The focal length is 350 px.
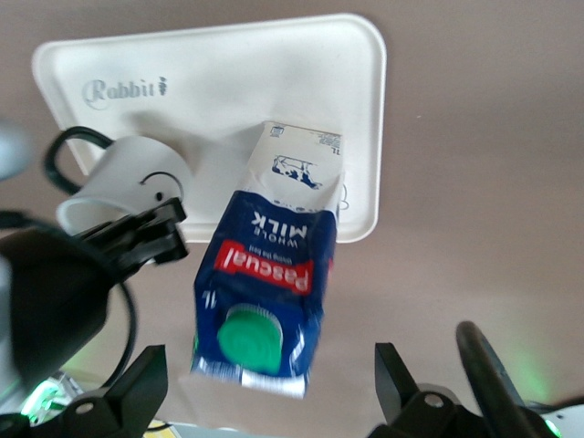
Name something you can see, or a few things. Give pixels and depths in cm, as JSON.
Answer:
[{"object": "cup", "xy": [129, 178], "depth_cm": 28.4}, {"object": "dark blue milk carton", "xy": [275, 247], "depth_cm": 21.0}]

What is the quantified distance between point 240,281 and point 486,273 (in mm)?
340

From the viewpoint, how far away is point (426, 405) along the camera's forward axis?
0.10m

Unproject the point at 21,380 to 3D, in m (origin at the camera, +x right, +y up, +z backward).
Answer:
(-0.139, -0.081, -0.179)

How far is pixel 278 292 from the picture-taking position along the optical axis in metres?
0.19

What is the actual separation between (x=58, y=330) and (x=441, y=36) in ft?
1.07

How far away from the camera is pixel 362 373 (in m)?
0.58

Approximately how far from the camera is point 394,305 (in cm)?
46.6

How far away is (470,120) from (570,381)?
465mm

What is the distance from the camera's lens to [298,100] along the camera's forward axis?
0.31 m

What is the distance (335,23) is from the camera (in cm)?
27.1

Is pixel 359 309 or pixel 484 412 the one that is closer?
pixel 484 412

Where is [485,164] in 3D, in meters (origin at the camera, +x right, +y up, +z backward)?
(0.180, 0.052, -0.329)

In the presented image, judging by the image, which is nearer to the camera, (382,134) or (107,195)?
(107,195)

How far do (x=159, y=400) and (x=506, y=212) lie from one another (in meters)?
0.36

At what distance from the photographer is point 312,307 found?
185 millimetres

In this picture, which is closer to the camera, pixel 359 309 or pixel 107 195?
pixel 107 195

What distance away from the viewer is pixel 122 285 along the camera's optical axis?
261 mm
